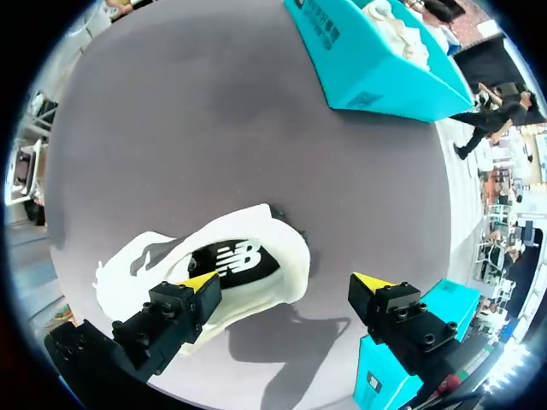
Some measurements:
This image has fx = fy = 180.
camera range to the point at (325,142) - 9.1 inches.
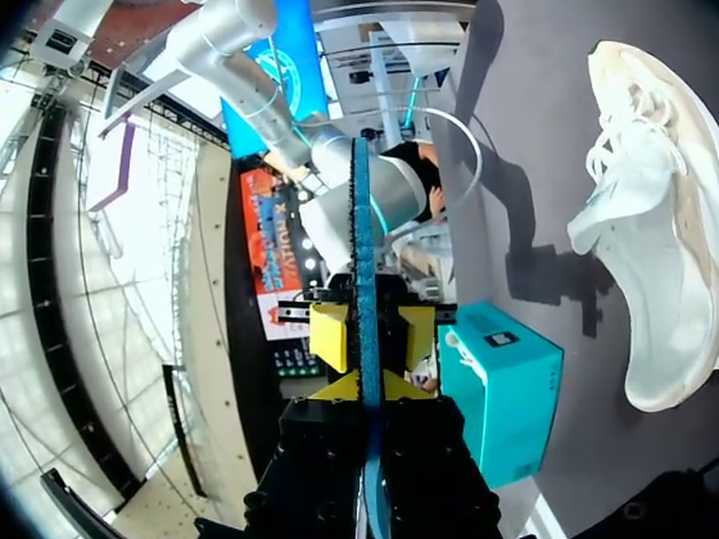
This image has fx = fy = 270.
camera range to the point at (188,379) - 190.0 inches.
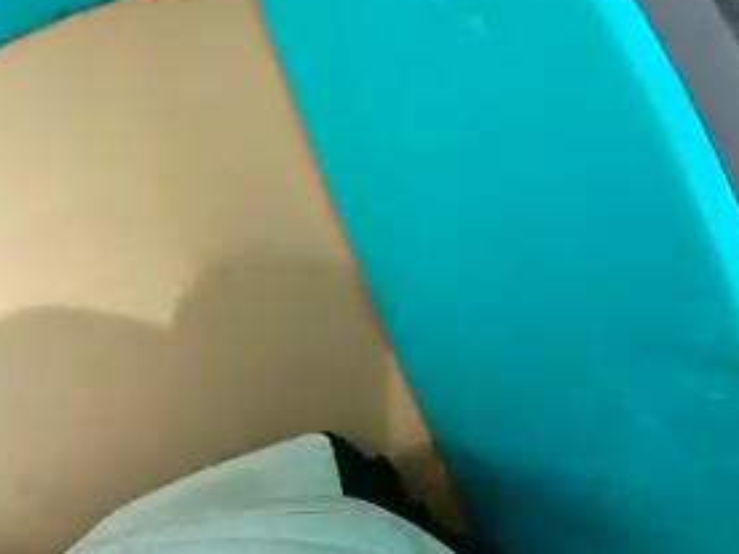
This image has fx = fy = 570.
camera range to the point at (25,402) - 6.1 inches.
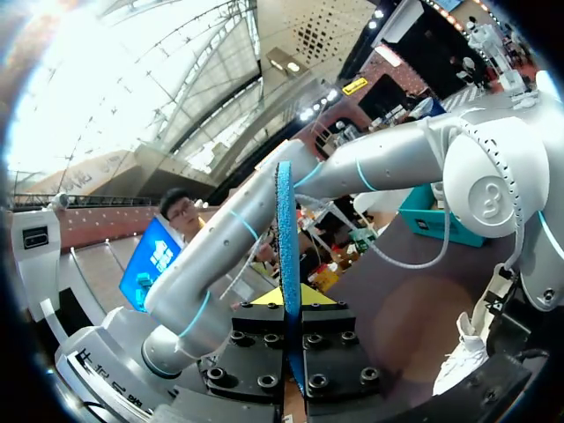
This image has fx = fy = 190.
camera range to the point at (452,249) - 17.4 inches.
